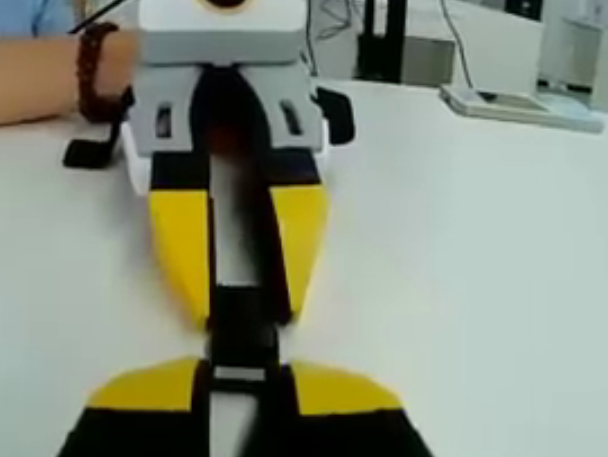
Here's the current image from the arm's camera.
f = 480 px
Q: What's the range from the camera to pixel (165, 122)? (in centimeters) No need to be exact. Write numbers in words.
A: nineteen centimetres
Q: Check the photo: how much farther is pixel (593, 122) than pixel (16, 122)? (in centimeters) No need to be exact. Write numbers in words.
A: seven centimetres
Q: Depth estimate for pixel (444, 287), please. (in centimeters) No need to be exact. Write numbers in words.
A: nineteen centimetres
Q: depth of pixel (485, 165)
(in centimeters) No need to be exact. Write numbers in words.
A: thirty centimetres
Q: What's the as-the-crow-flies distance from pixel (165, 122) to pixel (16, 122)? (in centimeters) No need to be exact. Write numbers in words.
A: twenty centimetres
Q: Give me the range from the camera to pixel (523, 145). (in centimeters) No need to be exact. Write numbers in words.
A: thirty-four centimetres
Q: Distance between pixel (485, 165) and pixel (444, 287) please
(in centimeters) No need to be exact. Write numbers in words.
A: fifteen centimetres
